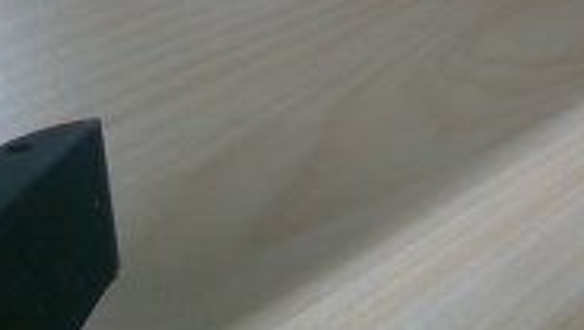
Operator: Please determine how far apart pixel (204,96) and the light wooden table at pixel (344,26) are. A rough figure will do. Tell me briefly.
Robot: The 3D distance between pixel (204,96) and the light wooden table at pixel (344,26) comes to 6cm.
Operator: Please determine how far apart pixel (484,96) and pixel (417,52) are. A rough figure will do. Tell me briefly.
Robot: The 3D distance between pixel (484,96) and pixel (417,52) comes to 3cm.
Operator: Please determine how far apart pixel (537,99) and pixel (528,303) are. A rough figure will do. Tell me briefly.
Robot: The 3D distance between pixel (537,99) and pixel (528,303) comes to 8cm.
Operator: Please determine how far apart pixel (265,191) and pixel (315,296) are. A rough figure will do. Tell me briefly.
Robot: The 3D distance between pixel (265,191) and pixel (315,296) comes to 4cm.
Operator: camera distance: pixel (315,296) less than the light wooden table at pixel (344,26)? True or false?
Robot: true
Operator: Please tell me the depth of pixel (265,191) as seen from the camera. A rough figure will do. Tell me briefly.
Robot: From where the picture was taken, pixel (265,191) is about 20cm away.
